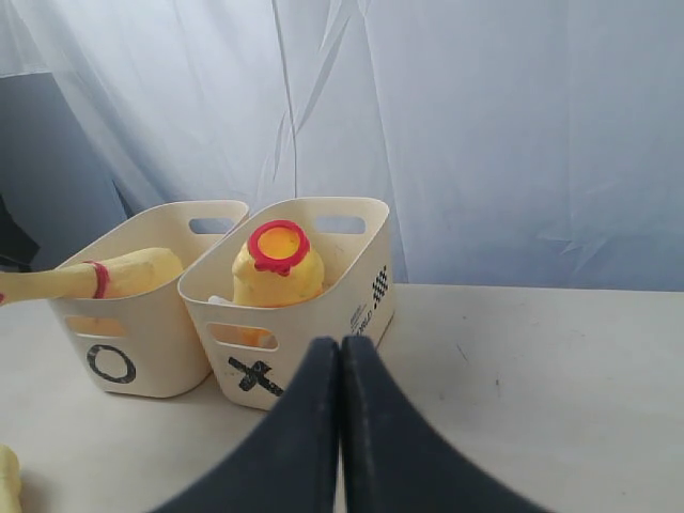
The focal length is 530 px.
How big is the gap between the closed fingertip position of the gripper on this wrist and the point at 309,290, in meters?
0.333

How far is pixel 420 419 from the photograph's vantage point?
82mm

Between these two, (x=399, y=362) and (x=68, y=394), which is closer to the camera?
(x=399, y=362)

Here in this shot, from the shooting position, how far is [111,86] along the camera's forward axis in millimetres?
923

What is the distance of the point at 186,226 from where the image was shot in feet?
2.514

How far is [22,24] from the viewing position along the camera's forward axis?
982 millimetres

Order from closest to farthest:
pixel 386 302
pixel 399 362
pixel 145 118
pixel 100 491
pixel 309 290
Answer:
1. pixel 309 290
2. pixel 100 491
3. pixel 399 362
4. pixel 386 302
5. pixel 145 118

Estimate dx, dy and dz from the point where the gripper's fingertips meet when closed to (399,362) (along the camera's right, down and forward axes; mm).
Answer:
(66, 111, 464)

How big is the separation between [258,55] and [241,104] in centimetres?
8.8

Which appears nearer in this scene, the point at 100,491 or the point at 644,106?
the point at 100,491

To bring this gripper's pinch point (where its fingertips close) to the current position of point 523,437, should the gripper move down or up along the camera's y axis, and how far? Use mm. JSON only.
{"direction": "down", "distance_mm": 148}

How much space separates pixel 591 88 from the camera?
25.13 inches

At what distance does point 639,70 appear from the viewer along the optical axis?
0.611 meters

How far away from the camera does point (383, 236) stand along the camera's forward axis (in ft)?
1.924

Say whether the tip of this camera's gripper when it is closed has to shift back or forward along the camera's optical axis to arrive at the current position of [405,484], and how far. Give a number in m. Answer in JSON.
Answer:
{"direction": "back", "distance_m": 0.057}

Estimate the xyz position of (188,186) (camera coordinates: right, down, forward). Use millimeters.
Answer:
(-278, -87, 970)

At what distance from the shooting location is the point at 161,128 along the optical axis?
0.927m

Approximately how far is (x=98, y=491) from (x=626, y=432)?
47.8 centimetres

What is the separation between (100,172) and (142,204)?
11.5cm

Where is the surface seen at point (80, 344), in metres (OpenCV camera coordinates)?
(-0.284, 0.121, 0.582)

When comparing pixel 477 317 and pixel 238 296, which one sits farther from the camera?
pixel 477 317

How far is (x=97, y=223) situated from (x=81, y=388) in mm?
699

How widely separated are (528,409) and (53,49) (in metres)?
0.993

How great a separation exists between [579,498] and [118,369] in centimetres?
46.5

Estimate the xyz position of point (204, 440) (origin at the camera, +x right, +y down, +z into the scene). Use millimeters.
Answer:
(-135, 207, 530)

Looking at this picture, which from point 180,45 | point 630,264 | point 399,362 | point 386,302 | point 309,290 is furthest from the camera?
point 180,45

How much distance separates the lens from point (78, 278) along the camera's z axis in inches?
21.72
